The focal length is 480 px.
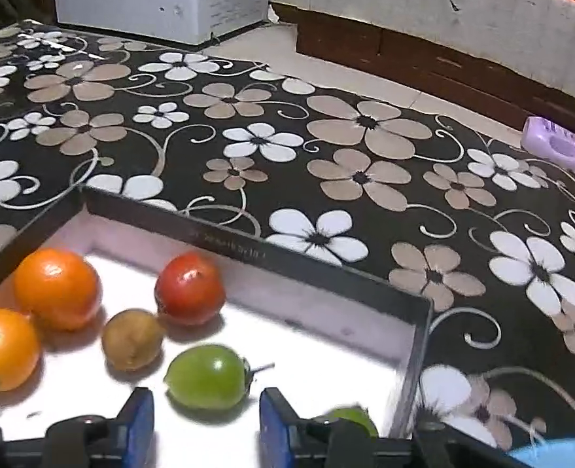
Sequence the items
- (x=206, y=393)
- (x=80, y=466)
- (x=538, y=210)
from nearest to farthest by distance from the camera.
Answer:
1. (x=80, y=466)
2. (x=206, y=393)
3. (x=538, y=210)

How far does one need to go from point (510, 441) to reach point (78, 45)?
0.550 meters

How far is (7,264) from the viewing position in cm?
18.7

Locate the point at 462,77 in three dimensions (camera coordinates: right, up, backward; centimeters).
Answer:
(60.6, 53.2, -152.2)

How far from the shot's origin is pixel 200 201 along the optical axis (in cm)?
29.0

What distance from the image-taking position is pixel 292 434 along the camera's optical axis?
0.104 metres

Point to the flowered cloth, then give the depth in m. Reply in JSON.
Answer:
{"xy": [362, 166], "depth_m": 0.340}

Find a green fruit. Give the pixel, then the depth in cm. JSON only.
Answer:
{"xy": [207, 379], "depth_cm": 17.1}

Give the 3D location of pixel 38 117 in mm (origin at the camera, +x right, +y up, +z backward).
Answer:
(-203, 102, -361)

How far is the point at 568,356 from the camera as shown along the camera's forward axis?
22.8 cm

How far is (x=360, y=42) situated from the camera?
165.1 cm

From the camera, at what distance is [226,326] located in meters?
0.215

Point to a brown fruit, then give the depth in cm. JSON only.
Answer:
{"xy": [133, 340], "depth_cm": 18.0}

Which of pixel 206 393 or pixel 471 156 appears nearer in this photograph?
pixel 206 393

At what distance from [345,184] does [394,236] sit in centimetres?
5.5

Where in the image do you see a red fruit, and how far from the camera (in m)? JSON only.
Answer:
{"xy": [190, 288], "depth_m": 0.198}

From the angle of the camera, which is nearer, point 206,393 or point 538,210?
point 206,393

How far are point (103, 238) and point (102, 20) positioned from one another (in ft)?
6.367

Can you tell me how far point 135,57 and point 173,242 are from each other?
0.324 m

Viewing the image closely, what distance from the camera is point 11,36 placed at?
52.9 centimetres

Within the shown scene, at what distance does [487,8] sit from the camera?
1340mm
